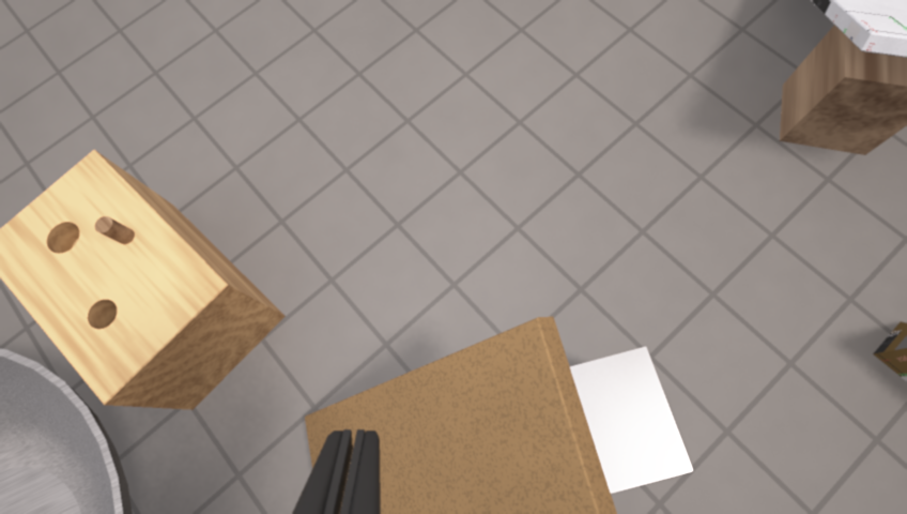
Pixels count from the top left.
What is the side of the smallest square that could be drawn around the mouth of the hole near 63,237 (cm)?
1.5cm
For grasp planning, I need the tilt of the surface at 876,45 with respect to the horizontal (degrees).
60°
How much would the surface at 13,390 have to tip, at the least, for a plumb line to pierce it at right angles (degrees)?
51°
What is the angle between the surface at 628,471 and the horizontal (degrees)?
0°
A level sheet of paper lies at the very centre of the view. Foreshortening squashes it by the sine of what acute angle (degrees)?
71°
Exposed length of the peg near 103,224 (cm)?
1.4cm
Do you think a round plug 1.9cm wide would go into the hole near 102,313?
no
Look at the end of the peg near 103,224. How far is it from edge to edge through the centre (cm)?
0.7cm
